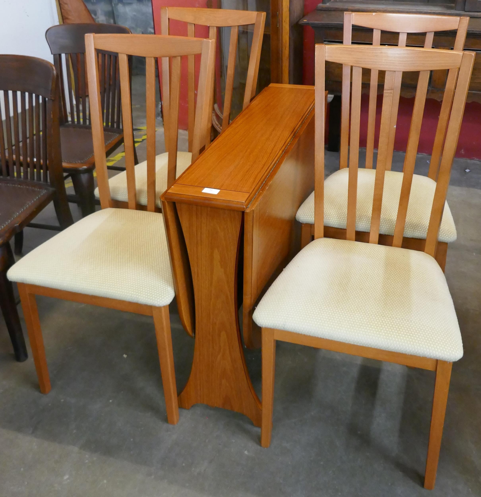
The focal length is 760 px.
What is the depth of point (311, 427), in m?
2.19
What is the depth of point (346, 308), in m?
1.90
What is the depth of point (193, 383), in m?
2.20
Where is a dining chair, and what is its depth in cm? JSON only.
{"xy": [372, 271], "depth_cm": 203.2}
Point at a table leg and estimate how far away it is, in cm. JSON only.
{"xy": [216, 312], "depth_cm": 204.6}
